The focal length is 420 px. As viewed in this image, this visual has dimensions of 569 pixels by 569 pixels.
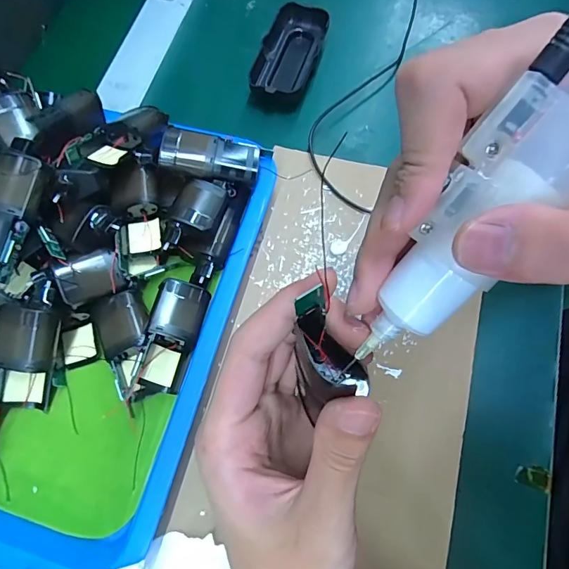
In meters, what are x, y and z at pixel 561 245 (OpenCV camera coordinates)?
(0.070, -0.010, 0.109)

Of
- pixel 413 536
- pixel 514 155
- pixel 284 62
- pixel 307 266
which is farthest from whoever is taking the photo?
pixel 284 62

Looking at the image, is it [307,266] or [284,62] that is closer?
[307,266]

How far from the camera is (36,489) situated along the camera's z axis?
28.3 cm

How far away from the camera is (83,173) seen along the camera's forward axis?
0.960 ft

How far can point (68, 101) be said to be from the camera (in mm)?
324

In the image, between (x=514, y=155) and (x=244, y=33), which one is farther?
(x=244, y=33)

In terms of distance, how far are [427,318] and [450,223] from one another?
0.033m

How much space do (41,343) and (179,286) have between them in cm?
9.8

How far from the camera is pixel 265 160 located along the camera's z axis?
343 mm

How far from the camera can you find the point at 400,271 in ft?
0.465

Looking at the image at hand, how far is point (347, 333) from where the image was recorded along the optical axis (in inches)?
6.34

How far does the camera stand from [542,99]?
0.372 ft

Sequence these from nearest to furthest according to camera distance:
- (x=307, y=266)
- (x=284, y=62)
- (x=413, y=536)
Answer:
(x=413, y=536), (x=307, y=266), (x=284, y=62)

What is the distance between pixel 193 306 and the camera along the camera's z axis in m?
0.303

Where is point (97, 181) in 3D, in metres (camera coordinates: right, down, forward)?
(-0.136, -0.075, 0.301)

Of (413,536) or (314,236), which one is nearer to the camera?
(413,536)

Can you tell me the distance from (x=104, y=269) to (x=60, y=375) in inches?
3.31

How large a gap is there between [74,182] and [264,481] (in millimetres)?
240

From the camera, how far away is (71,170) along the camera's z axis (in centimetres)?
29.0

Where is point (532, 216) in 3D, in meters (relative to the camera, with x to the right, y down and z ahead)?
(0.065, -0.018, 0.112)

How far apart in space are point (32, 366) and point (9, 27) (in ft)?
4.087
